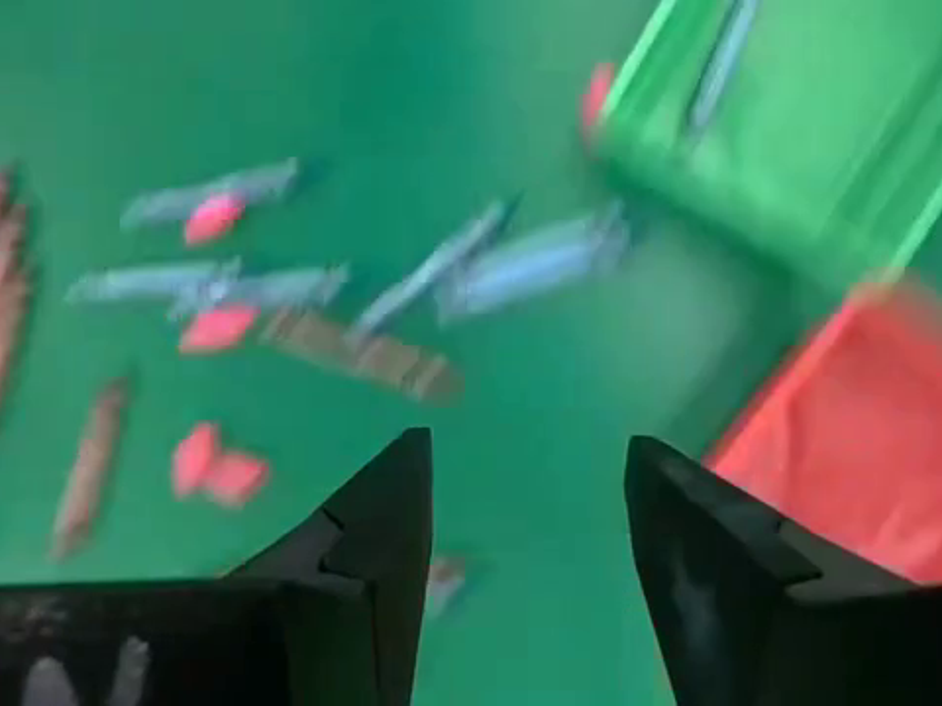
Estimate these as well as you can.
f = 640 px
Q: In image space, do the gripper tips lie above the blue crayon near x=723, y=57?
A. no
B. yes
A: A
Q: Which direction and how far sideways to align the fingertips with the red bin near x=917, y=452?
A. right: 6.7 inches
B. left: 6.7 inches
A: A
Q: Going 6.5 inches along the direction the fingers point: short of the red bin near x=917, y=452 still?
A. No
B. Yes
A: A
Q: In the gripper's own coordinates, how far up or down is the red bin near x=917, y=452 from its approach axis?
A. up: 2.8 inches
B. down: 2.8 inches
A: B
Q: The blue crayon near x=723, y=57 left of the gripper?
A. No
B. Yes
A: A
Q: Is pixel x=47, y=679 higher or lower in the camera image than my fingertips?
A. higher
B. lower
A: B
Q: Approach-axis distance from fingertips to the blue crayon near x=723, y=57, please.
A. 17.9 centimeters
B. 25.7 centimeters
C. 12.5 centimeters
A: A
